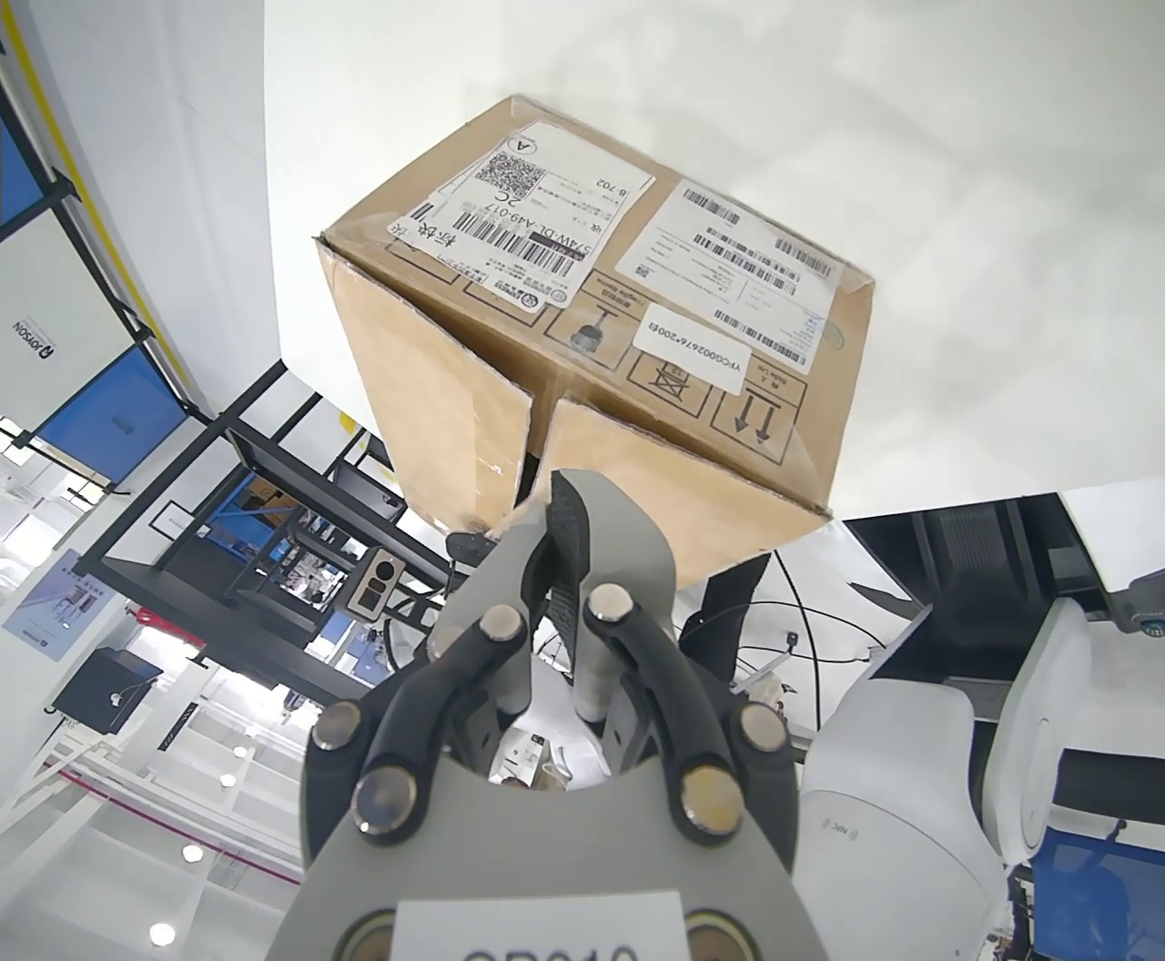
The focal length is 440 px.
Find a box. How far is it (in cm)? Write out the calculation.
Pixel: (535, 288)
Opposite edges: (326, 277), (851, 398)
Apparent span = √((851 - 326)² + (398 - 277)²) = 539 px
Physical span ≈ 23.9 cm
Depth = focal length × physical span / apparent span = 440 × 23.9 / 539 = 19.5 cm
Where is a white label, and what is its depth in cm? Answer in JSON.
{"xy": [523, 221], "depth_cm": 19.1}
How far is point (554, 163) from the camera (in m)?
0.21
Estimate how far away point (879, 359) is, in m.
0.27
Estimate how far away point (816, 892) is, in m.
0.43
